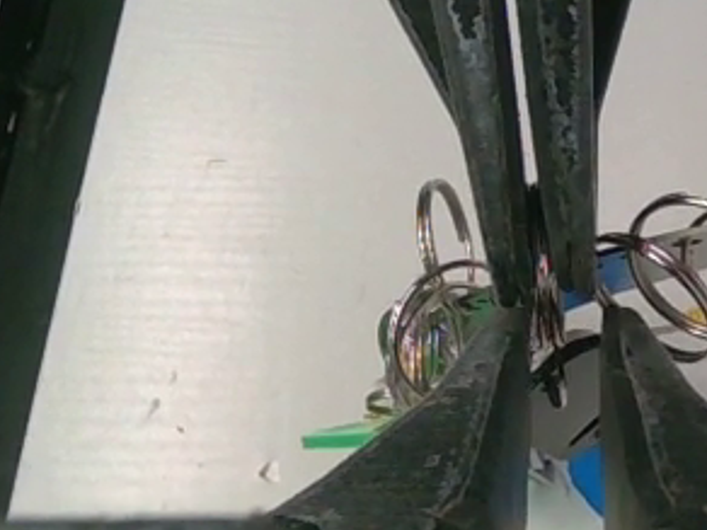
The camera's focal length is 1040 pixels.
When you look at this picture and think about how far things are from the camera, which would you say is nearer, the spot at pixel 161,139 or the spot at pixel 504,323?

the spot at pixel 504,323

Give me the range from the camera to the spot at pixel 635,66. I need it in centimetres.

approximately 31.7 centimetres

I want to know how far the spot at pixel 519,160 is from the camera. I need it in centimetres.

approximately 12.8 centimetres

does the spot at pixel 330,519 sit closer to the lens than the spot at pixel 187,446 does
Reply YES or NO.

YES

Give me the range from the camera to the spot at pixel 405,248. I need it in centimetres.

approximately 31.4 centimetres

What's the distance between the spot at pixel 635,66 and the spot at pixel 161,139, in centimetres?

approximately 15.0 centimetres

